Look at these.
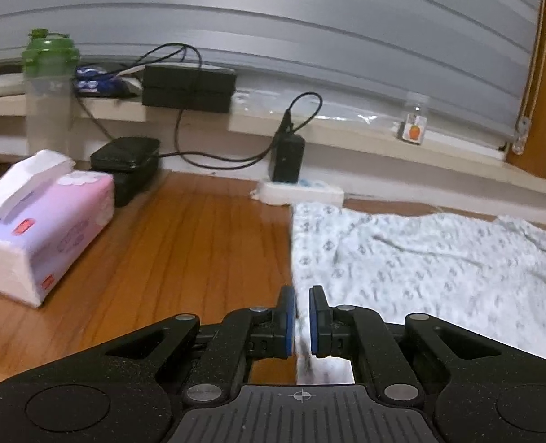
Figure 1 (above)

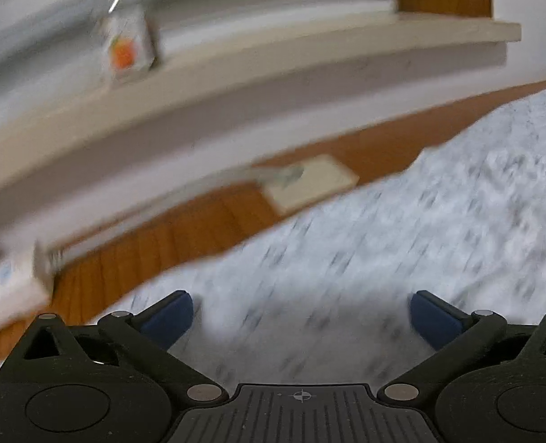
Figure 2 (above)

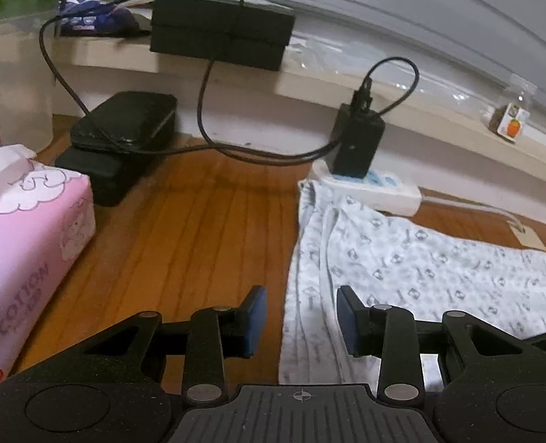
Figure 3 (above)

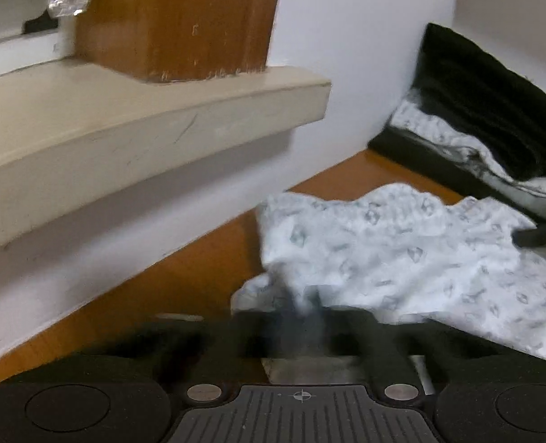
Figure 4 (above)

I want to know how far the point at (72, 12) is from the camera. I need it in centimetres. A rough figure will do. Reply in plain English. Roughly 13 cm.
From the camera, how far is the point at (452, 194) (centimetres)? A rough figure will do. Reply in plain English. 36 cm.
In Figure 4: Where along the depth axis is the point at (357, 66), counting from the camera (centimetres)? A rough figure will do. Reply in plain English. Roughly 30 cm.
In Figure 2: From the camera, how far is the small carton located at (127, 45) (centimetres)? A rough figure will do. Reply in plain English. 20 cm.
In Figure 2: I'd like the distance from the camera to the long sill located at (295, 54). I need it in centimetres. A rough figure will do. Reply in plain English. It's roughly 24 cm from the lens.
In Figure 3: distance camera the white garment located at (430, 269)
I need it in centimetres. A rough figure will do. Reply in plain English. Approximately 27 cm.
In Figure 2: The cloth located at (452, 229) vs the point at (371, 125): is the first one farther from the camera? no
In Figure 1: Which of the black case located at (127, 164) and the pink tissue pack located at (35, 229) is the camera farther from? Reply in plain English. The black case, it's more distant.
